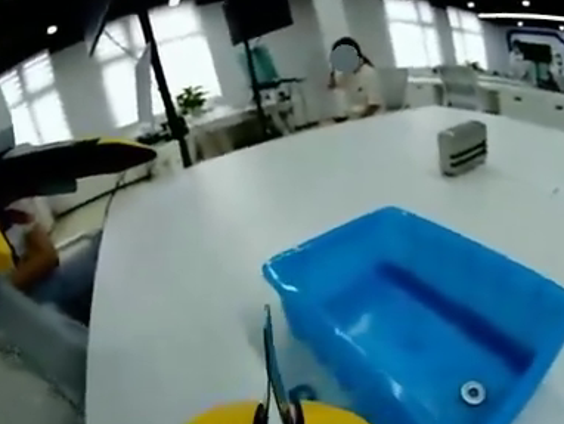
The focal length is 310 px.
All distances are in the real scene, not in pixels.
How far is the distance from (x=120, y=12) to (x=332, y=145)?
434.7 cm

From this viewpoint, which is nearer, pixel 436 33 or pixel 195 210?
pixel 195 210

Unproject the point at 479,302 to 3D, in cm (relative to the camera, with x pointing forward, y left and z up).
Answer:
(17.2, -13.2, -5.6)

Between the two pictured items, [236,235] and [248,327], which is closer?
[248,327]

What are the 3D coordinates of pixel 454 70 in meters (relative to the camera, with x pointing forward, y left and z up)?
(2.294, -1.526, 1.320)

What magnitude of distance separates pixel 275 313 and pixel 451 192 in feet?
0.932

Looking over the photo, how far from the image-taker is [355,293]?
23.0cm

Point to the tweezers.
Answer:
(269,362)

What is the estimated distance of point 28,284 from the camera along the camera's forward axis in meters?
0.708

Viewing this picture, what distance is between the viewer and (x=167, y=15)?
3.513 meters

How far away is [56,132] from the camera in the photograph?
3.347 m

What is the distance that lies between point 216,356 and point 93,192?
446.3 centimetres

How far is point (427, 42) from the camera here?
4.513m

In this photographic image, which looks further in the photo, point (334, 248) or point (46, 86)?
point (46, 86)

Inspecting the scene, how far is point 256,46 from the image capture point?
1.774m

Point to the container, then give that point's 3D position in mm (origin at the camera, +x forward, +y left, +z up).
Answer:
[420,318], at (193, -97, -71)

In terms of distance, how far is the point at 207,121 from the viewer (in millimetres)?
2088

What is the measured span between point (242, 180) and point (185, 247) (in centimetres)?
22.3

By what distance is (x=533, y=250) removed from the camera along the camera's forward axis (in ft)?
0.749
